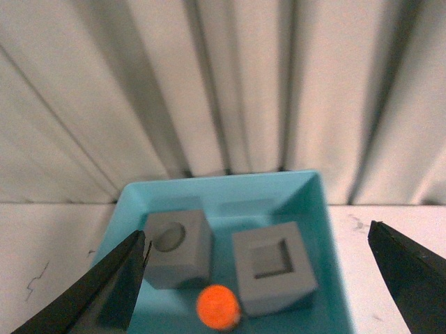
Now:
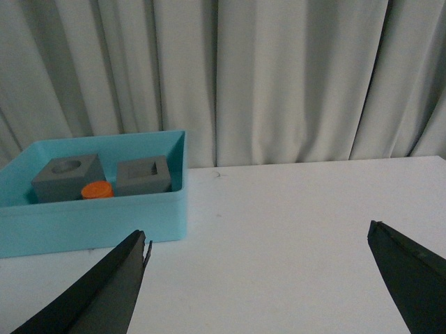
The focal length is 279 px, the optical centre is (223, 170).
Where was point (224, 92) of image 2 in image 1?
[397, 127]
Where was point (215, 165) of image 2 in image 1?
[349, 202]
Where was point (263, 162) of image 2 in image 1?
[422, 202]
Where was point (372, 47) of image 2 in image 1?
out of view
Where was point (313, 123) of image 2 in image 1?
out of view
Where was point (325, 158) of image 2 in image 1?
out of view
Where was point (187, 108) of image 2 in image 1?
[327, 143]
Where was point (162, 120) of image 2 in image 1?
[286, 156]
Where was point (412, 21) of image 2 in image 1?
out of view
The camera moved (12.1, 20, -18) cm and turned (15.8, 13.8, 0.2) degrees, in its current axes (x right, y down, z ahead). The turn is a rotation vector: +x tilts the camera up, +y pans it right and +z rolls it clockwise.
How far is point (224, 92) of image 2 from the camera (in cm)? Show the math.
In image 1: (397, 127)
Lens distortion: small
With the camera's turn undone = (397, 127) rotated by (-15.8, -13.8, -0.2) degrees = (314, 205)
Shift in y = 205 - 92 = 113 px
Pixels from centre = 205 - 170 = 35 px
Depth = (focal length * move down - pixels from centre * move ahead) / shift = (279 * 20 - 35 * (-18)) / 113 = (5580 - (-630)) / 113 = 6210 / 113 = 55.0 cm
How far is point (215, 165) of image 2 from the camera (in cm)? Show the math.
In image 1: (349, 202)
Lens distortion: small
With the camera's turn undone = (349, 202) rotated by (-15.8, -13.8, -0.2) degrees = (280, 279)
Shift in y = 279 - 165 = 114 px
Pixels from centre = 279 - 170 = 109 px
Depth = (focal length * move down - pixels from centre * move ahead) / shift = (279 * 20 - 109 * (-18)) / 114 = (5580 - (-1962)) / 114 = 7542 / 114 = 66.2 cm
